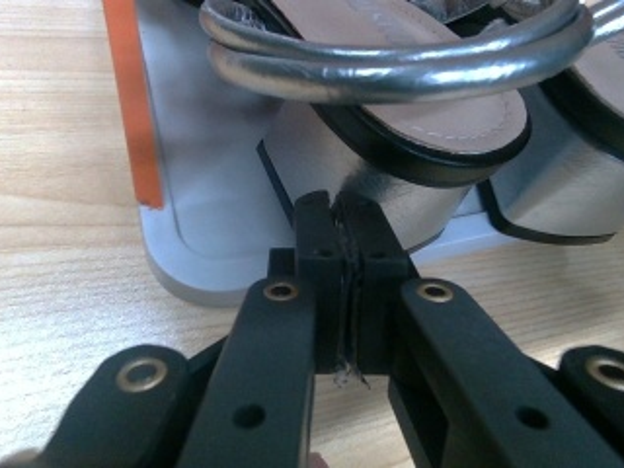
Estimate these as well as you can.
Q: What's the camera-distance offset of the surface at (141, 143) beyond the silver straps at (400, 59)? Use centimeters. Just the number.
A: 4
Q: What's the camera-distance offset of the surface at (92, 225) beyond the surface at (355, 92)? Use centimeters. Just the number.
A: 5
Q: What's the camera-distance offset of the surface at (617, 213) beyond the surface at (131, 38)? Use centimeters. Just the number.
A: 3
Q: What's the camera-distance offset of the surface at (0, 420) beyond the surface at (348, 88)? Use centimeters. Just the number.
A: 2
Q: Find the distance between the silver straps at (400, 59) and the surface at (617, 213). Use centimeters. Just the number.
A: 11
